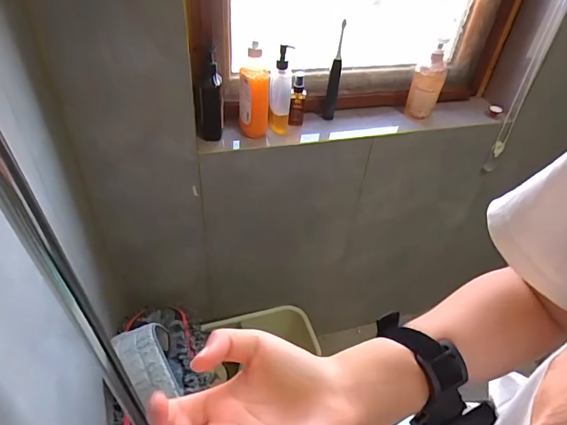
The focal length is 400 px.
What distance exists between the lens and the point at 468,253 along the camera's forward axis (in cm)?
144.0

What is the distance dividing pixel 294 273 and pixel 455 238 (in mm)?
581

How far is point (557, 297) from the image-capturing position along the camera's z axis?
0.30m

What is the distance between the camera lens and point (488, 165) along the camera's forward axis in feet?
4.00

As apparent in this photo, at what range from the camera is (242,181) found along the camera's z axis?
1127 mm

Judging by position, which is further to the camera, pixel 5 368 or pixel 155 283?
pixel 155 283

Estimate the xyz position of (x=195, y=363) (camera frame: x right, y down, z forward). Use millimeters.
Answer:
(-54, 93, 244)

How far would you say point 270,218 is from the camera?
1.27 m

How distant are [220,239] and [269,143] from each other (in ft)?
1.36

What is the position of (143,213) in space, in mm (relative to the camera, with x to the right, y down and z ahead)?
(-372, 3, 1057)

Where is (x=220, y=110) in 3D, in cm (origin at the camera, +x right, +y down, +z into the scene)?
(-14.4, -23.5, 91.5)

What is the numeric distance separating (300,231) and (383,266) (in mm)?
361

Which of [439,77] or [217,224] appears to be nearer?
[439,77]

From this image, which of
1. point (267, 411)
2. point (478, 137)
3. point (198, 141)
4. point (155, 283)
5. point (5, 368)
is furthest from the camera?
point (155, 283)

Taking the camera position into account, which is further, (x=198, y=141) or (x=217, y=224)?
(x=217, y=224)

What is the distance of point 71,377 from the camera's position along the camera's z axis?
581mm

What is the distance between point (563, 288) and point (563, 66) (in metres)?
1.02

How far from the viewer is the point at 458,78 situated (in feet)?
3.85

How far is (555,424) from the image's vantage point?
0.18 m

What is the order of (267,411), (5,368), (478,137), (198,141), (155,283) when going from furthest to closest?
1. (155,283)
2. (478,137)
3. (198,141)
4. (5,368)
5. (267,411)

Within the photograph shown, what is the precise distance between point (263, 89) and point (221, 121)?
0.406ft

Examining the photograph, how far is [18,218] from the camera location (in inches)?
12.46

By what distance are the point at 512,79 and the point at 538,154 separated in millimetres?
243
